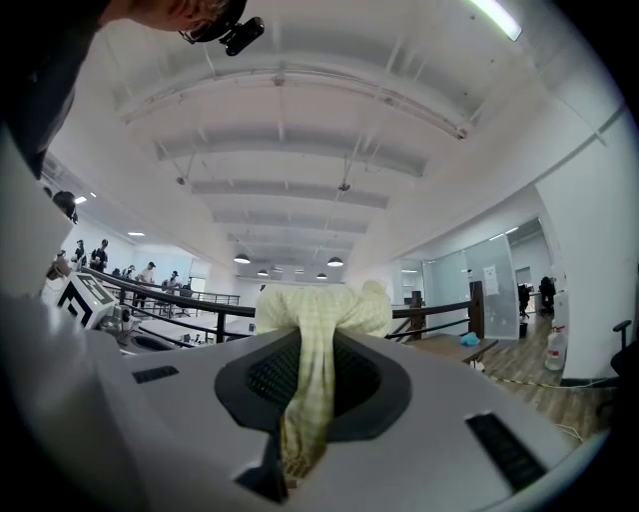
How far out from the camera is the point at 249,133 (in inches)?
81.69

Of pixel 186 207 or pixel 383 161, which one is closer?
pixel 383 161

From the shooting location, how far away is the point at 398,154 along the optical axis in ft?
7.653

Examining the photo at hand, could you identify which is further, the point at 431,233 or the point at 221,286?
the point at 221,286

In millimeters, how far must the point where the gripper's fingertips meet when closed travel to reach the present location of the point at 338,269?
6807

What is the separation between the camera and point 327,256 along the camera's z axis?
6587 mm

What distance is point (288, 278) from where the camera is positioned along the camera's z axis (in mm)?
6579

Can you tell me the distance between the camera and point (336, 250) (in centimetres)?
635.9

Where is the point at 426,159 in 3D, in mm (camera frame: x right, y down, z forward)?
(2067, -1809, 2288)

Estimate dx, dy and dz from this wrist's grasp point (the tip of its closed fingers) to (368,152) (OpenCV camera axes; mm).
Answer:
(901, -1895, 2296)

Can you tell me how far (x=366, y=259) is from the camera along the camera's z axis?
5.266 meters

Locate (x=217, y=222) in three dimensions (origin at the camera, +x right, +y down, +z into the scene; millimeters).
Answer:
(-3565, -1046, 4570)

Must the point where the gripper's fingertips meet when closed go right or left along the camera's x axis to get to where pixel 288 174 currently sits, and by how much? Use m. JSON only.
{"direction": "left", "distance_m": 0.708}

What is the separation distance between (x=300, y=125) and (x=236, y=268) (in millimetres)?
6259

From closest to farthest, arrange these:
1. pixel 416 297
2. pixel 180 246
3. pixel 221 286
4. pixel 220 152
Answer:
pixel 220 152 → pixel 416 297 → pixel 180 246 → pixel 221 286

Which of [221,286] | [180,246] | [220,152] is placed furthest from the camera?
[221,286]

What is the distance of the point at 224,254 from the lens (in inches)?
219.41

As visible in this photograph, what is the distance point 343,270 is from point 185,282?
22.077ft

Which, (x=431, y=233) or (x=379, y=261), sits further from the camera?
(x=379, y=261)

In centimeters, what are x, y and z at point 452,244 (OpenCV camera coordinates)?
(322.0, -20.1, 296.7)

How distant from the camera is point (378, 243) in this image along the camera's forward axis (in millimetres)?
4524

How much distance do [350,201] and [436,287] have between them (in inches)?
145.93

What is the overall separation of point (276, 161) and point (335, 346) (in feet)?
11.134

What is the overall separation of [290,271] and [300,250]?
3.878 ft

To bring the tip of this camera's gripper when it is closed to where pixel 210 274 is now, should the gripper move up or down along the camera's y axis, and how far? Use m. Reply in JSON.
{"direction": "down", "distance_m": 0.799}

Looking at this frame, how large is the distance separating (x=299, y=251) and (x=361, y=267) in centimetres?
263.4

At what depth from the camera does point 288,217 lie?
455.3 cm
